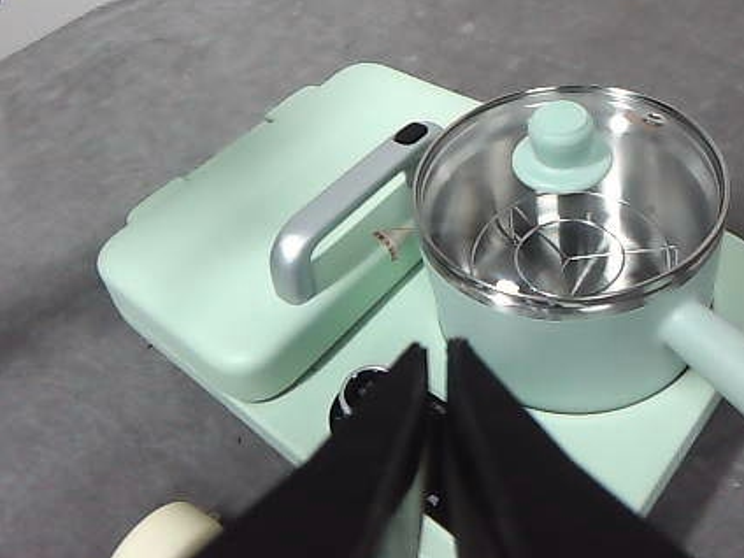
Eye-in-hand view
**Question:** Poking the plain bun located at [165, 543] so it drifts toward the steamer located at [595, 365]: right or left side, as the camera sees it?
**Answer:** left

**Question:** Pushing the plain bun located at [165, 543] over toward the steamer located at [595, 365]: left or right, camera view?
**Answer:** right

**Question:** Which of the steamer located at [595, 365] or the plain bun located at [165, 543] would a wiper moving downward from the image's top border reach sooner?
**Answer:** the steamer

